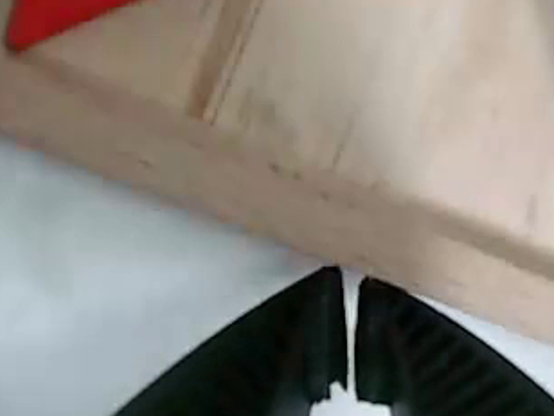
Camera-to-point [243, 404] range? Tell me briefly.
4.1 inches or so.
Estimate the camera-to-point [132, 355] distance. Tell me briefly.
Close to 6.1 inches.
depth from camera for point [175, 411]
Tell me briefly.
About 4.1 inches.
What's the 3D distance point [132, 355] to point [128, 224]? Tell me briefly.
It comes to 1.0 inches.
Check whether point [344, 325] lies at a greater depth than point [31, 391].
No
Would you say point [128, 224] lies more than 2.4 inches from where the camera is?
Yes
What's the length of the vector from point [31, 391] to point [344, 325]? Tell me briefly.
2.5 inches
